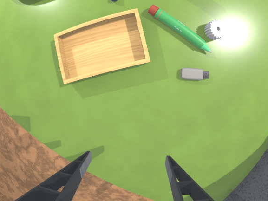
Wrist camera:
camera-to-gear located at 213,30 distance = 19.1cm
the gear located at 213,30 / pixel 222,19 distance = 5.1cm
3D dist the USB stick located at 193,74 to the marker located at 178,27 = 7.7cm
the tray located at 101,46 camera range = 22.2cm
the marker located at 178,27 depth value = 19.9cm
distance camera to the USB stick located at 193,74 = 22.0cm
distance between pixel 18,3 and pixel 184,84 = 37.8cm
